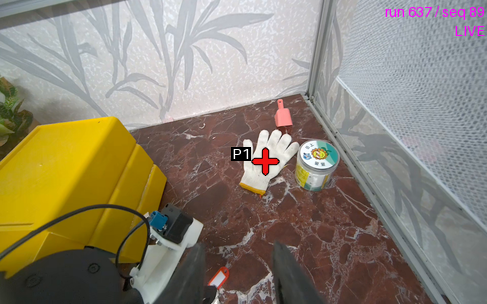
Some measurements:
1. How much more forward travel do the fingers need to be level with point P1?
363 mm
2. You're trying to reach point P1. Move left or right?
right
